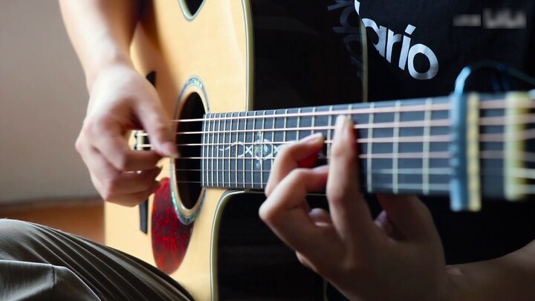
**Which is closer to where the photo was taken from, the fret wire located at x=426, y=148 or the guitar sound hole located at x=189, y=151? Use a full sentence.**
Comparing how far the fret wire located at x=426, y=148 and the guitar sound hole located at x=189, y=151 are from the camera, the nearer is the fret wire.

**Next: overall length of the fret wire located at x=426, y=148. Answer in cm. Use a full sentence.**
At full length, the fret wire located at x=426, y=148 measures close to 5 centimeters.

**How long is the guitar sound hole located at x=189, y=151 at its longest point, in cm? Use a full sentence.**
Physically, the guitar sound hole located at x=189, y=151 is about 9 centimeters in length.

